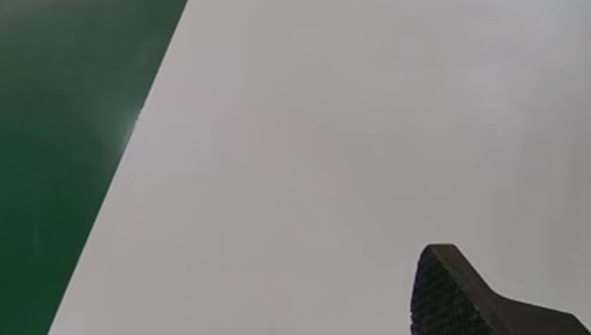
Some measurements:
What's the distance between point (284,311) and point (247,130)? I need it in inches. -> 5.2 in or so.
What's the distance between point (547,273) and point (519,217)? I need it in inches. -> 1.4 in or so.
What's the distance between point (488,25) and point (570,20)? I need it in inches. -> 1.9 in or so.
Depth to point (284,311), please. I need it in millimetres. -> About 413 mm.
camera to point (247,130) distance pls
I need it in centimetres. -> 48.4 cm.
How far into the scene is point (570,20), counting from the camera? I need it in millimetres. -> The depth is 501 mm.
